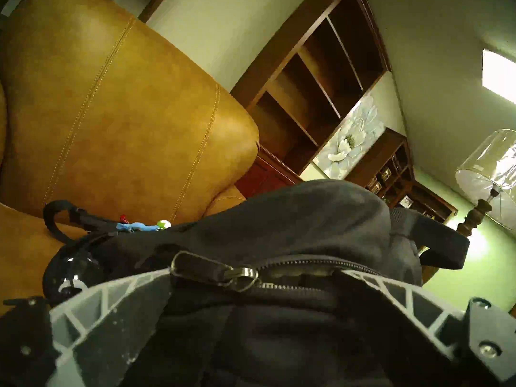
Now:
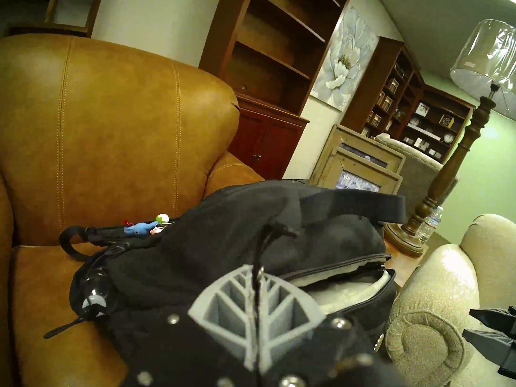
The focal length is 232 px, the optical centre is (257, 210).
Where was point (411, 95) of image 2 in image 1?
[400, 186]
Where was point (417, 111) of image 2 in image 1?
[401, 202]
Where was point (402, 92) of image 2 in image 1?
[392, 181]
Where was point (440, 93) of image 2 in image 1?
[427, 191]
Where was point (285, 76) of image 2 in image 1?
[296, 137]
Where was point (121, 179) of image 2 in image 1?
[129, 172]
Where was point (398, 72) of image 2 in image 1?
[394, 162]
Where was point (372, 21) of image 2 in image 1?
[384, 111]
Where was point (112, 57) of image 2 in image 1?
[166, 53]
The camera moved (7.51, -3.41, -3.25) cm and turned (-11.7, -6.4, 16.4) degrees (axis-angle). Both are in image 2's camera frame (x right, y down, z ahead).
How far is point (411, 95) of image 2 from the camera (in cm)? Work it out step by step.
In image 1: (400, 186)
Lens distortion: too large to triangulate
Estimated depth ≈ 345.4 cm
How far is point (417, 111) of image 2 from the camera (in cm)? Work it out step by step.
In image 1: (401, 202)
Lens distortion: too large to triangulate
Estimated depth ≈ 358.8 cm
